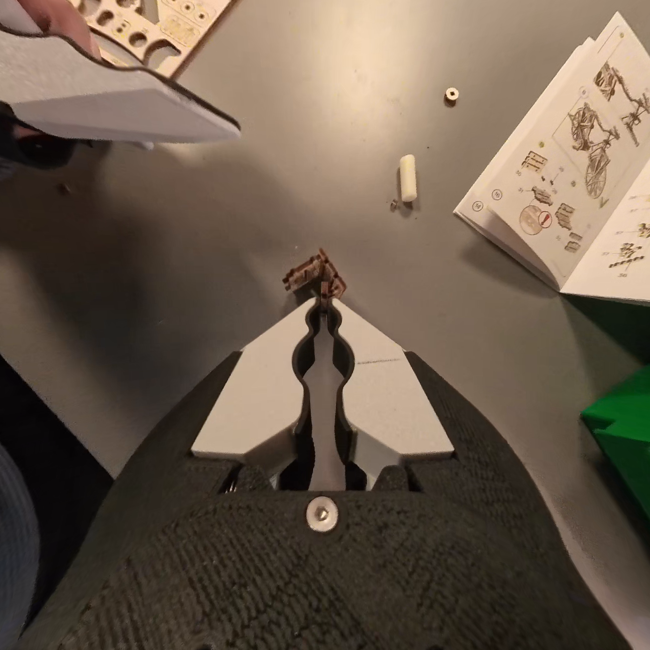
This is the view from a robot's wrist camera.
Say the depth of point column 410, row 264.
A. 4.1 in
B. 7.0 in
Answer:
B. 7.0 in
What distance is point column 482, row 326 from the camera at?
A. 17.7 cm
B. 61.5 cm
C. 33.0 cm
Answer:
A. 17.7 cm
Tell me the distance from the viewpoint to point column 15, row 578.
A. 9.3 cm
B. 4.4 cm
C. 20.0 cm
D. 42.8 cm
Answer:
C. 20.0 cm
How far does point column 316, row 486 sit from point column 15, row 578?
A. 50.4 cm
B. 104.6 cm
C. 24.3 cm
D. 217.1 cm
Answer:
C. 24.3 cm
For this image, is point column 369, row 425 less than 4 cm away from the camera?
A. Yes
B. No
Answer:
B. No
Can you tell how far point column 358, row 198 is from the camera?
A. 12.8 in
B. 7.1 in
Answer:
B. 7.1 in
